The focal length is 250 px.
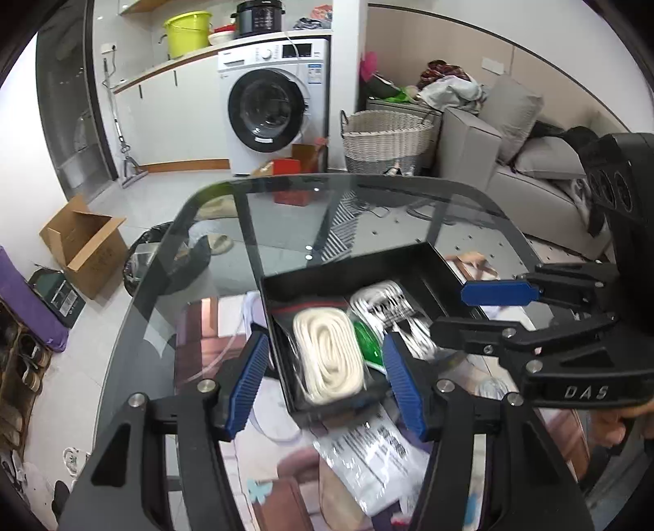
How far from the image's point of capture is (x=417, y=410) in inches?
2.73

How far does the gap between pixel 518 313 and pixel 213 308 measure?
393 millimetres

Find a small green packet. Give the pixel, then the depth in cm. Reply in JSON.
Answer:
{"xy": [368, 343], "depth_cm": 22.9}

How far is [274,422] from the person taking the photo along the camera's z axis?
19.0cm

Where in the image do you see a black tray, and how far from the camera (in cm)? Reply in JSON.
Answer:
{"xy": [339, 278], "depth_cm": 24.1}

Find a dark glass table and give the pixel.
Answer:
[196, 262]

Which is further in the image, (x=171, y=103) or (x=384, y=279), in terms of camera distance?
(x=171, y=103)

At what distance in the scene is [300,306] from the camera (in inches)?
8.99

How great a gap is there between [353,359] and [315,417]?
0.184ft

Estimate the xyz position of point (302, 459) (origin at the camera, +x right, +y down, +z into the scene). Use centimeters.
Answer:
(-1.9, 15.7, 16.7)

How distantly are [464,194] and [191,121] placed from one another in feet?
5.409

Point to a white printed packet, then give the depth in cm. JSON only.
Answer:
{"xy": [372, 454], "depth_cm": 16.3}

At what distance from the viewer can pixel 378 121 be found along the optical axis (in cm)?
114.3

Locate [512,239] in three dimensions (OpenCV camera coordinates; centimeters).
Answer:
(37.5, -6.4, 39.8)

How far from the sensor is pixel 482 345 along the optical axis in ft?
0.335

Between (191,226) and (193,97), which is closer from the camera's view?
(191,226)

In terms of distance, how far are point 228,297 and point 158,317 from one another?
0.387 feet

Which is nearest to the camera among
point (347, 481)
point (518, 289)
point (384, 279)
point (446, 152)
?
point (518, 289)

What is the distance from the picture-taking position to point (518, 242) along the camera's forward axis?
0.387m

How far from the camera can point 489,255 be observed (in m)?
0.375

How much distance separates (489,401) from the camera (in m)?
0.065
